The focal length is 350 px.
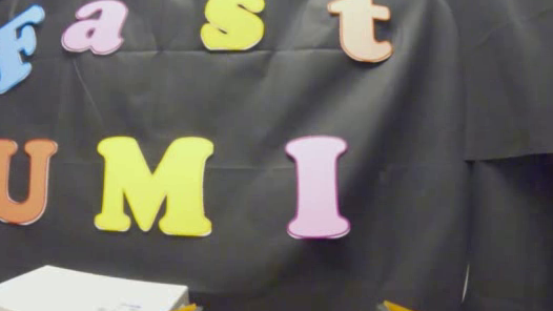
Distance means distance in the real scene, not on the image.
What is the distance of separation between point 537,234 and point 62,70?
4.827 ft

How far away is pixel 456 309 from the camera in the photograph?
841mm

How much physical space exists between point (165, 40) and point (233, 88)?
0.295 m

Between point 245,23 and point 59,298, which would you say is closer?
point 59,298

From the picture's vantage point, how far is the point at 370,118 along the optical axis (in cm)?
91.9

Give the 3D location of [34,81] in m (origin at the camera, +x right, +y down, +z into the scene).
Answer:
(-0.830, -0.308, 0.908)

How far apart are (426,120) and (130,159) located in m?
0.881

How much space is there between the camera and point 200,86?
3.132 feet

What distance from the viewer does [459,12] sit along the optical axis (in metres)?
0.915

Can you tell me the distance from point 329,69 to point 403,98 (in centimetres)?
23.7

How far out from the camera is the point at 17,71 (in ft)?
2.974

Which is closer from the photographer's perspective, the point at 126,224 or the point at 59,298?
the point at 59,298

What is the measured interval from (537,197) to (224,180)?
2.731 feet

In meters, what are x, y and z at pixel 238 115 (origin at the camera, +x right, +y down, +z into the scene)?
(-0.110, -0.133, 0.956)

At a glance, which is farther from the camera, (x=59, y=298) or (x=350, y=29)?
(x=350, y=29)

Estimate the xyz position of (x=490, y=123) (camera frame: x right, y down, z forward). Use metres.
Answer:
(0.597, -0.113, 0.800)

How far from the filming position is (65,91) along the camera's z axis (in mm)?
910

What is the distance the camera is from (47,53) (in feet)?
3.028

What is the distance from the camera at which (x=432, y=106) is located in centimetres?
93.3

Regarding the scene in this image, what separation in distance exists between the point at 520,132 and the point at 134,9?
1.210 m

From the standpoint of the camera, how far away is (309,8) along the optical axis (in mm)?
1003
